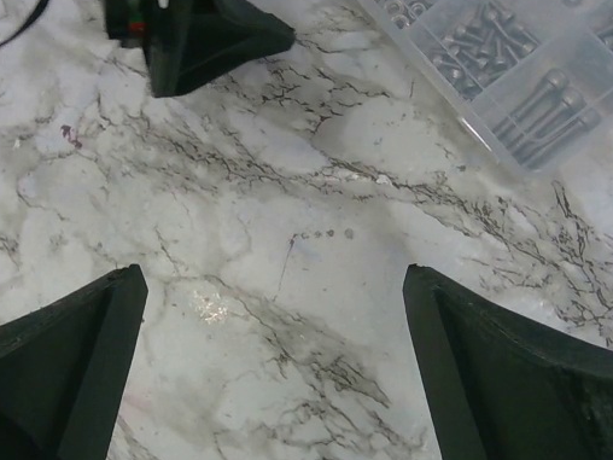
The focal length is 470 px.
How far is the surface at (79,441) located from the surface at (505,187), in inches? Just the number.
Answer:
9.4
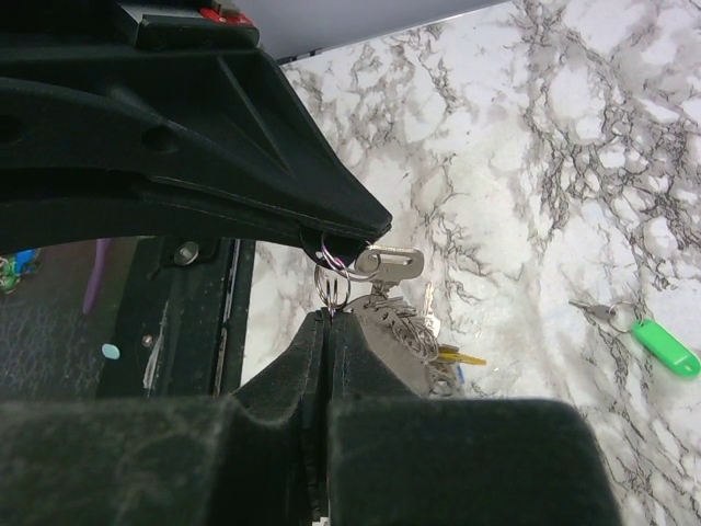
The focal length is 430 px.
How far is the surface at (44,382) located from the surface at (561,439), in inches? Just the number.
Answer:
21.4
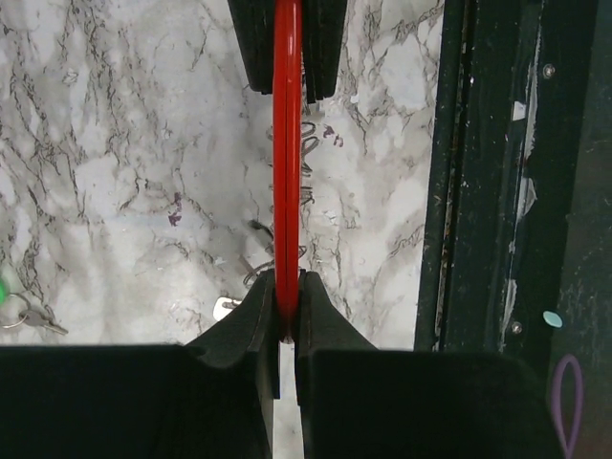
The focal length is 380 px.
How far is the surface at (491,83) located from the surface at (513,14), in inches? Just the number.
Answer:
2.4
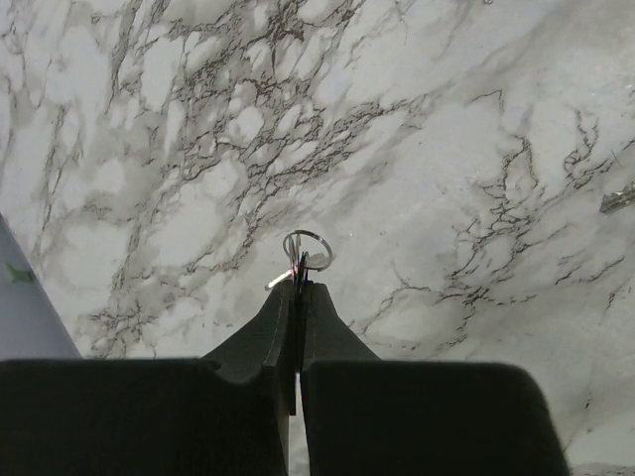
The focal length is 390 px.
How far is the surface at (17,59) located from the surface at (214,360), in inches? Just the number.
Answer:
18.6
